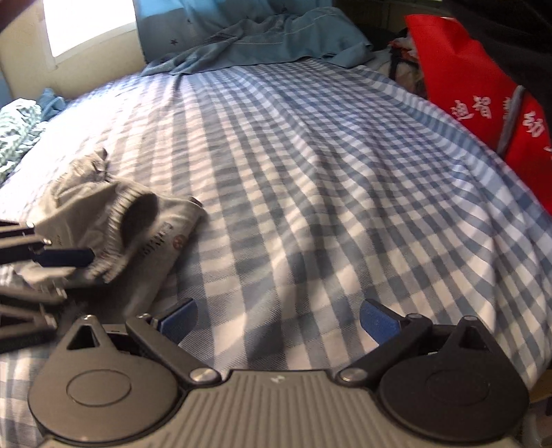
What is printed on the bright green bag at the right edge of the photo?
The bag at the right edge is red, not green, and it has pale lettering on it.
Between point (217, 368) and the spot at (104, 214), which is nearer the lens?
point (217, 368)
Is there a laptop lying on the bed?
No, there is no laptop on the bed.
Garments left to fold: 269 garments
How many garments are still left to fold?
There are 269 garments left to fold.
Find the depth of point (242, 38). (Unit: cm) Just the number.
82.2
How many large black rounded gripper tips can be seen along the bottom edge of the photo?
There are two large black rounded gripper tips along the bottom edge.
